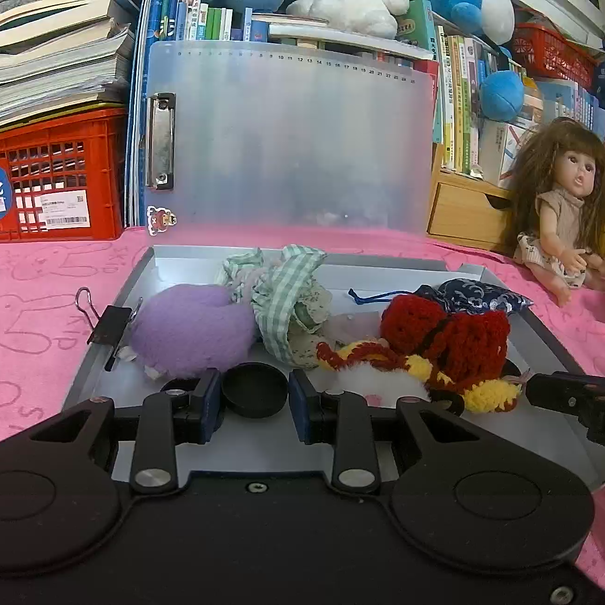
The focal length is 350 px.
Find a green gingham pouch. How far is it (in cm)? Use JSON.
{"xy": [286, 298], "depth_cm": 17.6}
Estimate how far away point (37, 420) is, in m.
0.149
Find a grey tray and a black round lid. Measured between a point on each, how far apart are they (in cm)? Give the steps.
Grey tray: pixel (96, 363), depth ≈ 16.0 cm
Black round lid: pixel (256, 389), depth ≈ 16.2 cm
Gap in the image plane ≈ 8.2 cm
Depth gap = 16.2 − 16.0 = 0.2 cm
Straight-line distance = √(gap in the image plane² + depth gap²) = √(8.2² + 0.2²) = 8.2 cm
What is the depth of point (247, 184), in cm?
35.0
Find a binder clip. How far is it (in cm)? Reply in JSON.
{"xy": [110, 324], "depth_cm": 17.4}
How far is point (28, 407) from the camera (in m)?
0.155
